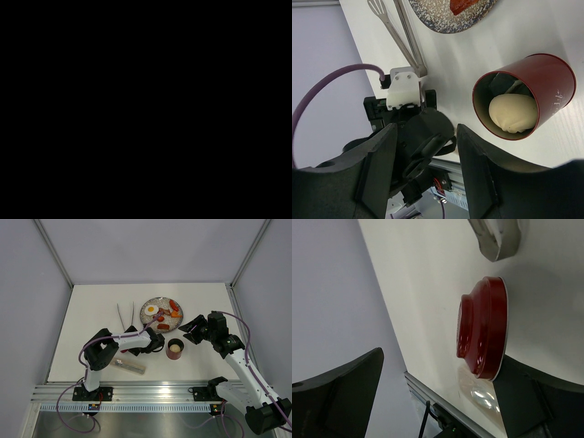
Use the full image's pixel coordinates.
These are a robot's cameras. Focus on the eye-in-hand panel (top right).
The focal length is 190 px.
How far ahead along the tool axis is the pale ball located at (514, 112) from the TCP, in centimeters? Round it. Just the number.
5
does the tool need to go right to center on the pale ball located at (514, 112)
Yes.
